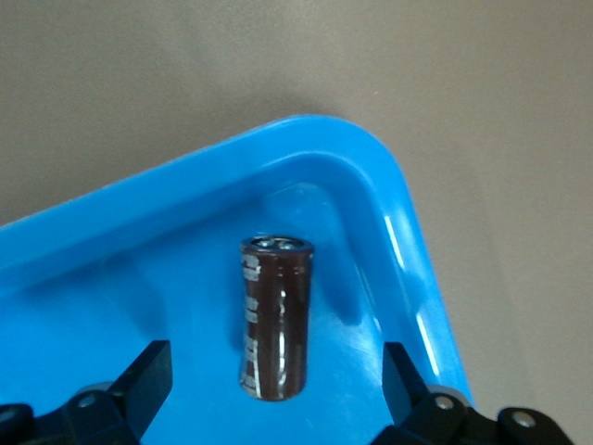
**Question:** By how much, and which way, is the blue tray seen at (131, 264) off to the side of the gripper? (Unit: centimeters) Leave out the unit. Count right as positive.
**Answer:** -6.1

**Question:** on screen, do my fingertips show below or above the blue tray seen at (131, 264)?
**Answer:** below

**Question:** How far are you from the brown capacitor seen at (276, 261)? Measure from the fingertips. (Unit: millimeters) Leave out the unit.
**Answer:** 60

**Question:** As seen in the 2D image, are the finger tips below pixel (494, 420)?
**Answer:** no

